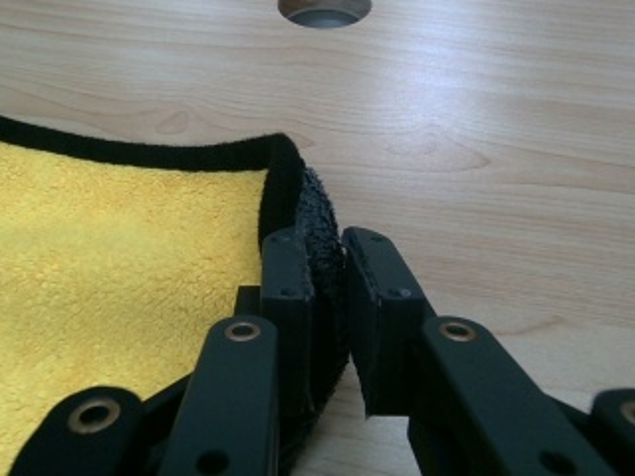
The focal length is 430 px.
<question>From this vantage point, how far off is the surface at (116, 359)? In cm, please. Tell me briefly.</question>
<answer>The depth of the surface at (116, 359) is 12.2cm.</answer>
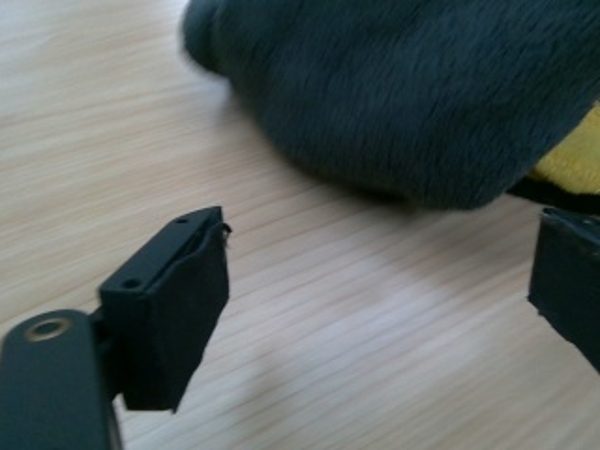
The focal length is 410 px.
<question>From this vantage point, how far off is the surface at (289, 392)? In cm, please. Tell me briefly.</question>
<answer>The depth of the surface at (289, 392) is 12.4cm.</answer>
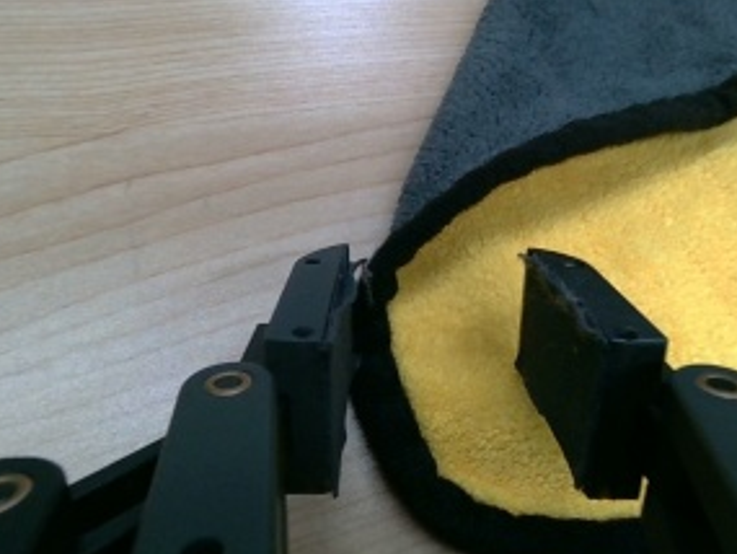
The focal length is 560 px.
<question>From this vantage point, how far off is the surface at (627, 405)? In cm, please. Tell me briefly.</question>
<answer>The depth of the surface at (627, 405) is 7.0cm.</answer>
